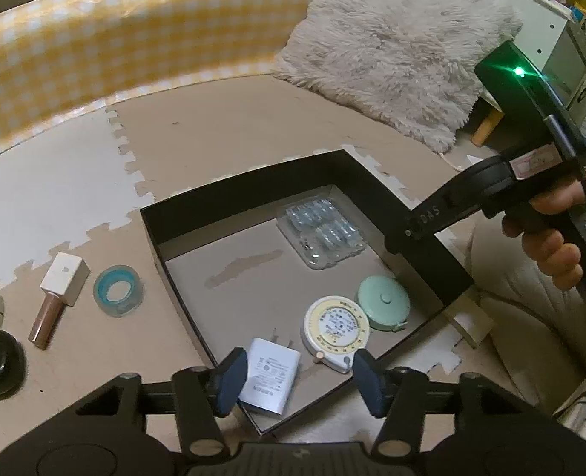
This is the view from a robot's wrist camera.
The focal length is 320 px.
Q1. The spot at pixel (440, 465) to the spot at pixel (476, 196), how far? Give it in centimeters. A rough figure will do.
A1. approx 14 centimeters

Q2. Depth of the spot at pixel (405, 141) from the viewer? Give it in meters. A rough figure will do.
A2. About 0.49 meters from the camera.

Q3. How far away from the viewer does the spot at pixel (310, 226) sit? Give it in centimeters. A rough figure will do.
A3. I'd say 30 centimeters.

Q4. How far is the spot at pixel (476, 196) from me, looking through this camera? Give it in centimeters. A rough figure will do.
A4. Roughly 15 centimeters from the viewpoint.

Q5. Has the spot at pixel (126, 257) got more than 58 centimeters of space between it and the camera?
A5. No

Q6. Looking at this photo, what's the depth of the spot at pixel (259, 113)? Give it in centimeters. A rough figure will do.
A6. Its depth is about 46 centimeters.

